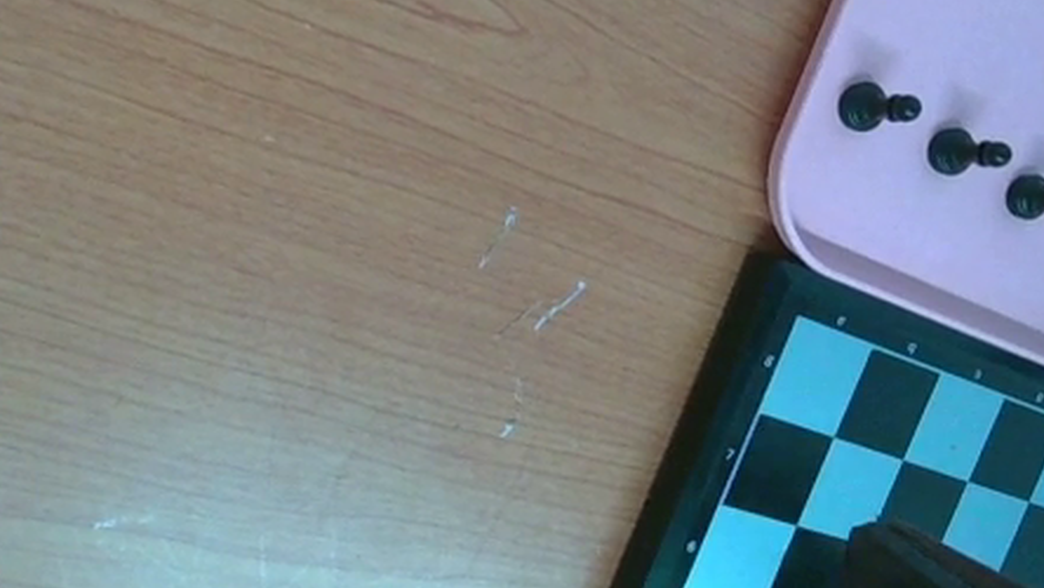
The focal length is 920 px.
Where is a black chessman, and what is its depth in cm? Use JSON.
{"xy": [868, 104], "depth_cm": 28.5}
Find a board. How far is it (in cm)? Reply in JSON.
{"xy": [842, 410], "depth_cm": 29.5}
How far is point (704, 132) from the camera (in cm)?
28.1
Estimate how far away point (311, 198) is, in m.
0.251
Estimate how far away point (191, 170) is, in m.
0.240
